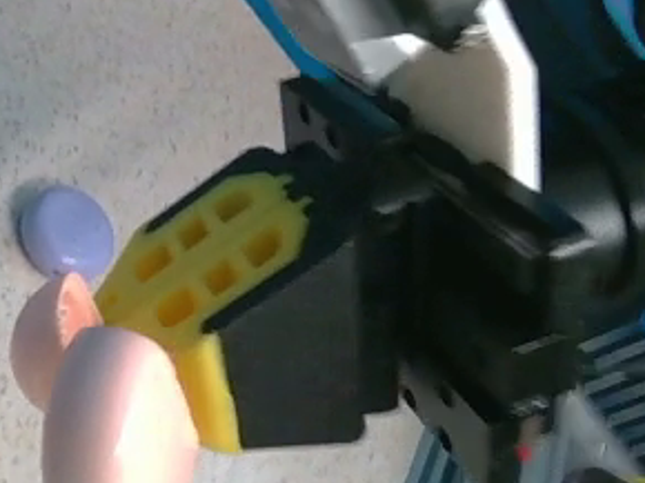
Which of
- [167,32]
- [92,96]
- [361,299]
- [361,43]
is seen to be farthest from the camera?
[167,32]

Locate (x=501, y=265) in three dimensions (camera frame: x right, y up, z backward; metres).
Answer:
(0.036, -0.005, -0.187)

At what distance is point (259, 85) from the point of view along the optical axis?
25.18 inches

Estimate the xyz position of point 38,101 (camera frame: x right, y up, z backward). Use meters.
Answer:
(-0.154, 0.076, -0.452)

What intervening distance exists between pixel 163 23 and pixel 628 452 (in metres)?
0.562

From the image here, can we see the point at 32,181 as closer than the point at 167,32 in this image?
Yes

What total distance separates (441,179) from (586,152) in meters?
0.042

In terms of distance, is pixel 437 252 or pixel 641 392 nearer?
pixel 437 252

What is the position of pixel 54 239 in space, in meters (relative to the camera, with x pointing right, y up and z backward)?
(-0.126, 0.001, -0.395)

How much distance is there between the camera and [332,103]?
22.9cm

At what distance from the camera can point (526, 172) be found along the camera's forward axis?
0.645 ft

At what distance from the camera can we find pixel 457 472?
23.34 inches

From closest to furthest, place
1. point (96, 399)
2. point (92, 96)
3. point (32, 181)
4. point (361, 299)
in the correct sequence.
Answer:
point (96, 399) → point (361, 299) → point (32, 181) → point (92, 96)

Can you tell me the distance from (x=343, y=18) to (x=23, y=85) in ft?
1.069

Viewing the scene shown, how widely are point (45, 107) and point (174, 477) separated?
0.333 meters

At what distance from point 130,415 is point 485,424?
3.15 inches

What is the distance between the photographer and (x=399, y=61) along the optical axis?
0.180 meters

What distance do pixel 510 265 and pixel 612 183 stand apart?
1.95 inches

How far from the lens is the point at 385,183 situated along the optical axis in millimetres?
193

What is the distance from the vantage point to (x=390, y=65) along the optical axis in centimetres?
18.0

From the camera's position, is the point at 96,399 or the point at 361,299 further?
the point at 361,299

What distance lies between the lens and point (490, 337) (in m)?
0.190

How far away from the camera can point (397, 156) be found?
20.5 cm
